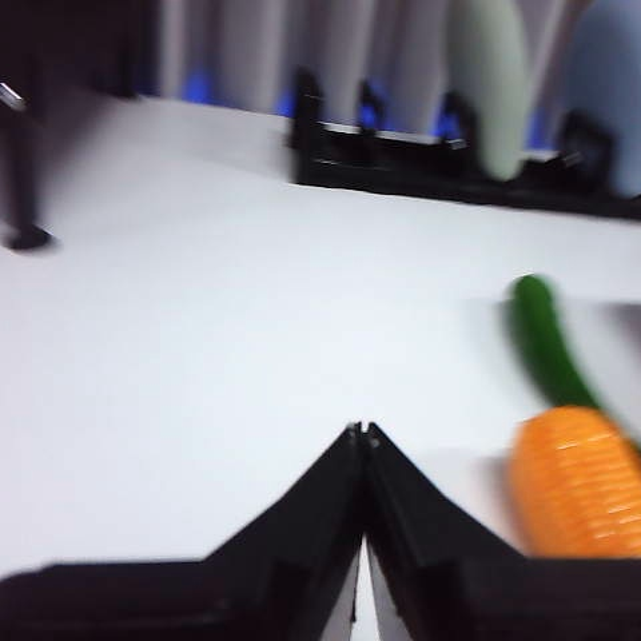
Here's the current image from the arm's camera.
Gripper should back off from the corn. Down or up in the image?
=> up
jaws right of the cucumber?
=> nope
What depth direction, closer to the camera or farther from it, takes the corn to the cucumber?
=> farther
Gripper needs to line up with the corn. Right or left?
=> right
